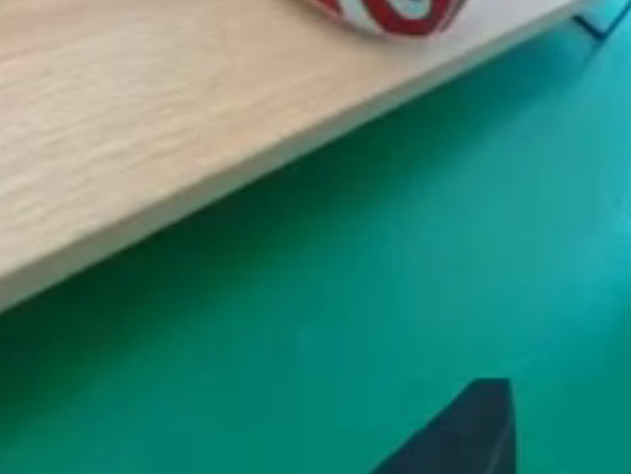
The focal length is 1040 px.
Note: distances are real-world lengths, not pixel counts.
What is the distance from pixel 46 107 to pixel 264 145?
43mm

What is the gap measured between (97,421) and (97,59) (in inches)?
2.81

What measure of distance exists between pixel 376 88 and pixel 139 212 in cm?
8.6

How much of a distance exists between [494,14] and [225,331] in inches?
5.41

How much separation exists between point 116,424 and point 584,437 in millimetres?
126

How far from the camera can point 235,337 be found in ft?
0.804

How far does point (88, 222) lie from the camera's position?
0.183 metres

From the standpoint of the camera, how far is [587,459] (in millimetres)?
268

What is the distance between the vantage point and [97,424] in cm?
21.5

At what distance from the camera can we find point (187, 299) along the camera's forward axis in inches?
9.73

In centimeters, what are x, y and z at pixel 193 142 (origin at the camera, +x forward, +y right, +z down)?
(21.1, -2.3, -1.8)

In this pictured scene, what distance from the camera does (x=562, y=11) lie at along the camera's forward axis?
1.153ft

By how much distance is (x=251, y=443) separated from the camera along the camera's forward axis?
22.7 cm

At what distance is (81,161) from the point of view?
7.63 inches

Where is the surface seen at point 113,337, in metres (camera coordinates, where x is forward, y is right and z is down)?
(0.231, -0.041, 0.021)

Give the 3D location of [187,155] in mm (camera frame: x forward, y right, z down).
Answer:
(207, -23, -16)

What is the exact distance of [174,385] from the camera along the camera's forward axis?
229 mm
